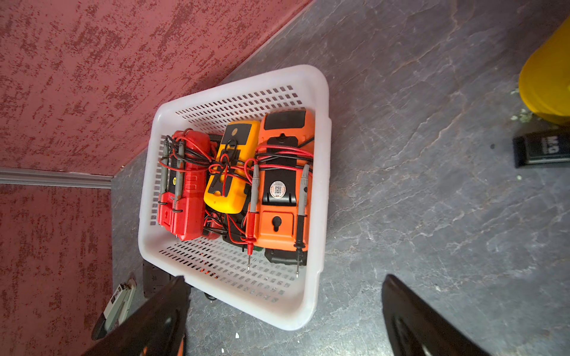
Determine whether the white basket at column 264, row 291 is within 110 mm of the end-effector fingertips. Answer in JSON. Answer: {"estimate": false}
